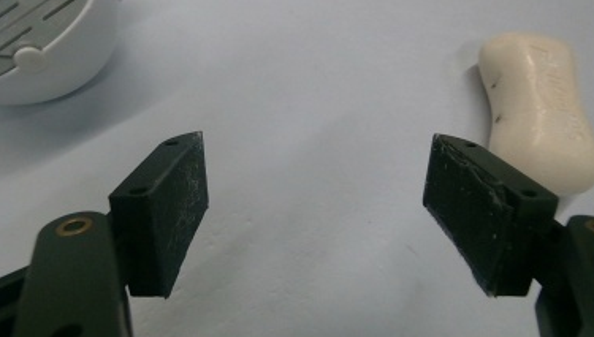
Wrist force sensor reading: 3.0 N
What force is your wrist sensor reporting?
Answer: The wrist force sensor is reporting 3.0 N.
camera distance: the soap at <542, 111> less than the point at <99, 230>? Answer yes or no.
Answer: No
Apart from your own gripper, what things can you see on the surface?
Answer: A bar of soap and a slotted soap dish
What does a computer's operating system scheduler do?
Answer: It decides which program or task gets to use the processor and when.
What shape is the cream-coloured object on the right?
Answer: Rounded bar, narrower in the middle
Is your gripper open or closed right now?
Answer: Open
